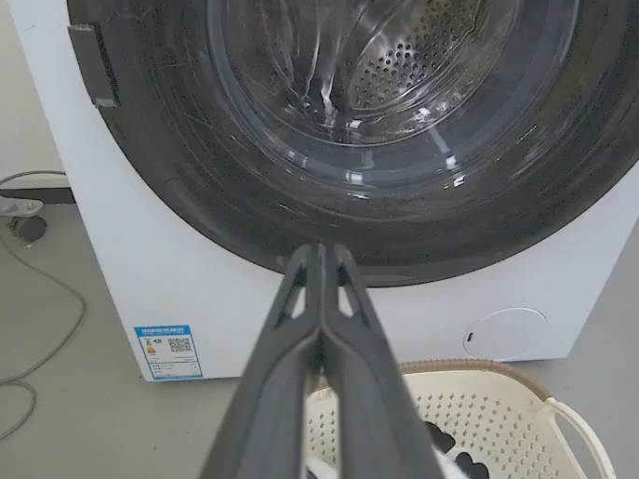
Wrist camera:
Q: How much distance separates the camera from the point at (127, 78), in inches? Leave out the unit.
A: 14.1
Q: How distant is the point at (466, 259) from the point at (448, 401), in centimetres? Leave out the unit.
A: 18.0
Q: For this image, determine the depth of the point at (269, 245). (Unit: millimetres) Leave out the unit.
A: 463
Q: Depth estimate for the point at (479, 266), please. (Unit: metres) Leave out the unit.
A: 0.477
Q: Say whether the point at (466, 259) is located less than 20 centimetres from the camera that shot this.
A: No
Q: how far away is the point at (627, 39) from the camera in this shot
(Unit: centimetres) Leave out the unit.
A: 35.0
